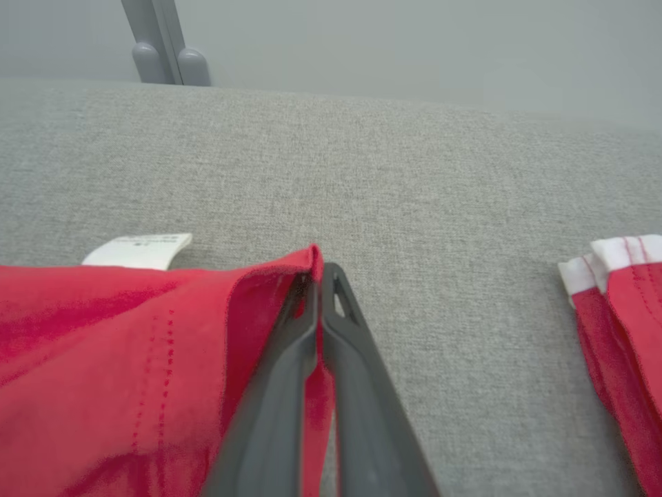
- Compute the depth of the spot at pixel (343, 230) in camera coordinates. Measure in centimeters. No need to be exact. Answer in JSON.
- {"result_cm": 17}
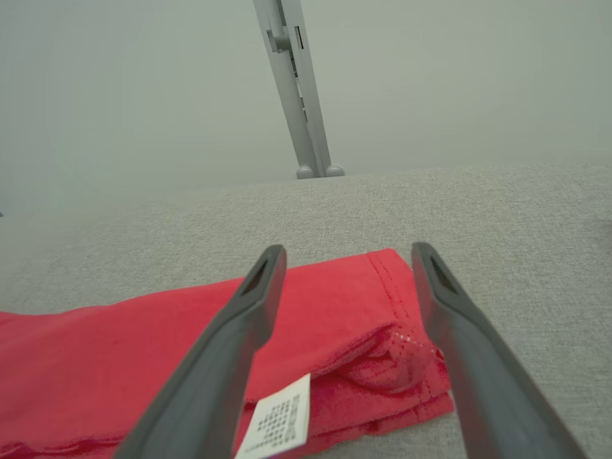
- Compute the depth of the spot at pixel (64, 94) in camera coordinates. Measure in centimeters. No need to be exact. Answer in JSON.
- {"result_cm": 73}
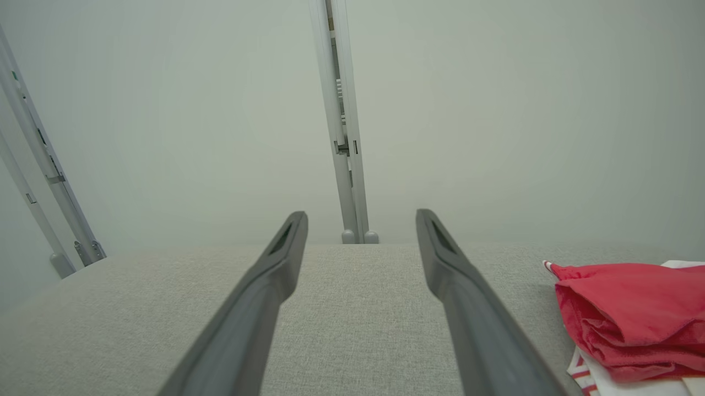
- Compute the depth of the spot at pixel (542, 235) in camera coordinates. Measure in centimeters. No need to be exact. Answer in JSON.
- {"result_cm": 69}
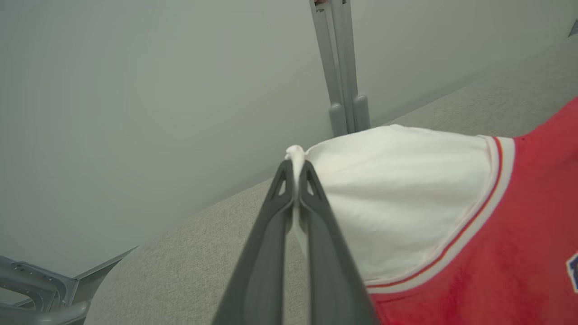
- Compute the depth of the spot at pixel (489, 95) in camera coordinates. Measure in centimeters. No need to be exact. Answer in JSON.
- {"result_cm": 31}
